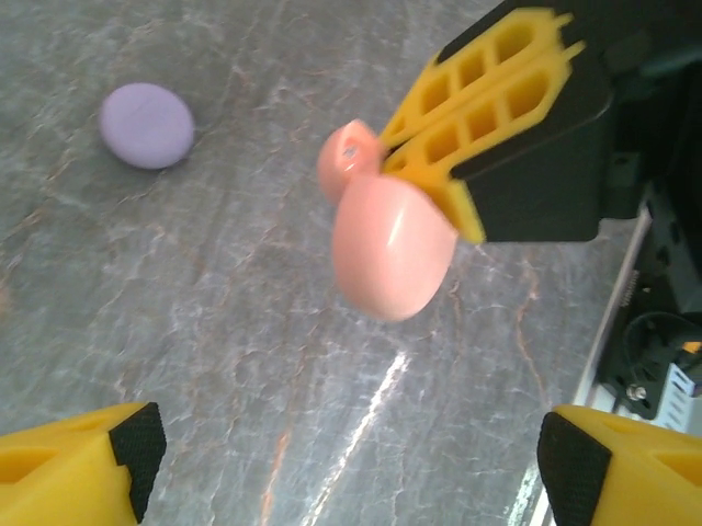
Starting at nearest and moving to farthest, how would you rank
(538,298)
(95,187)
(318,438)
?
(95,187), (318,438), (538,298)

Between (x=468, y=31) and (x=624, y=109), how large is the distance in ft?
0.17

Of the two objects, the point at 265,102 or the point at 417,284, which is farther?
the point at 265,102

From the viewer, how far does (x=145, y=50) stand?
0.878 ft

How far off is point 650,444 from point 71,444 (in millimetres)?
92

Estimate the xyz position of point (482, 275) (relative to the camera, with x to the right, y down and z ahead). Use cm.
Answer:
(10.7, 0.9, 33.8)

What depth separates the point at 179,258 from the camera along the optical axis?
0.827 feet

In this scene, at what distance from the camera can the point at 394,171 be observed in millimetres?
130

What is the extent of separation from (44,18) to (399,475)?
0.35 meters

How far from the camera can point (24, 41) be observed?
0.24 metres

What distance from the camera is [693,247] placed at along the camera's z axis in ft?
0.35

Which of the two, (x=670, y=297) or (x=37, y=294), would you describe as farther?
(x=670, y=297)

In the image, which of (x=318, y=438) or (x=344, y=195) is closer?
(x=344, y=195)

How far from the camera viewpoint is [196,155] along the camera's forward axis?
26.8 cm

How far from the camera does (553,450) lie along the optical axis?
8.3cm

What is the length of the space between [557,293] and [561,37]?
308 mm

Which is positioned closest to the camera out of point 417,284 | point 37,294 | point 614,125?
point 614,125

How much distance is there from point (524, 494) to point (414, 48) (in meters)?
0.36

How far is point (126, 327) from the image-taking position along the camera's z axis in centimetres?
23.4

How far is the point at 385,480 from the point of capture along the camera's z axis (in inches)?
10.82

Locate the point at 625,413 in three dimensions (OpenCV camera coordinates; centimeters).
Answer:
(24.3, 13.0, 37.0)

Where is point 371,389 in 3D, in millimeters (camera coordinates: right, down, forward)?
(17, 82, 283)

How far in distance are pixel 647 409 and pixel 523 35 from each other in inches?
15.20
